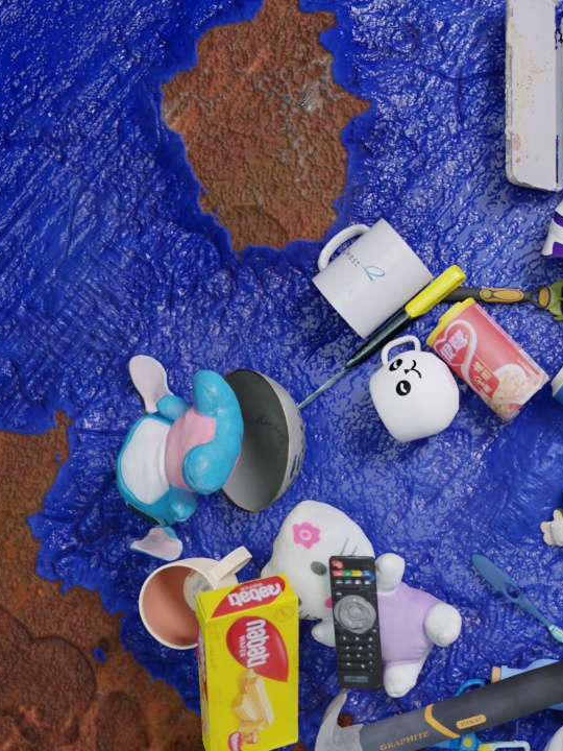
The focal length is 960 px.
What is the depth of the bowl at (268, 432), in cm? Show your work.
Edge pixels: (255, 370), (254, 512)
Real span parallel to the image plane ≈ 14.9 cm
Apparent span = sqrt((255 - 254)^2 + (512 - 370)^2) = 142 px
Distance = focal length * real span / apparent span = 960 * 14.9 / 142 = 100.7 cm
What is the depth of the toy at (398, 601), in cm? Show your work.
Edge pixels: (288, 513), (455, 641)
Real span parallel to the image plane ≈ 21.5 cm
Apparent span = sqrt((455 - 288)^2 + (641 - 513)^2) = 210 px
Distance = focal length * real span / apparent span = 960 * 21.5 / 210 = 98.3 cm
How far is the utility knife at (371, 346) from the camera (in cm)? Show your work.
Edge pixels: (298, 405), (462, 270)
Real span parallel to the image plane ≈ 22.6 cm
Apparent span = sqrt((462 - 298)^2 + (405 - 270)^2) = 212 px
Distance = focal length * real span / apparent span = 960 * 22.6 / 212 = 102.3 cm
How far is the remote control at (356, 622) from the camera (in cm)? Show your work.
Edge pixels: (351, 556), (360, 688)
Real span parallel to the image plane ≈ 12.9 cm
Apparent span = sqrt((360 - 351)^2 + (688 - 556)^2) = 132 px
Distance = focal length * real span / apparent span = 960 * 12.9 / 132 = 93.8 cm
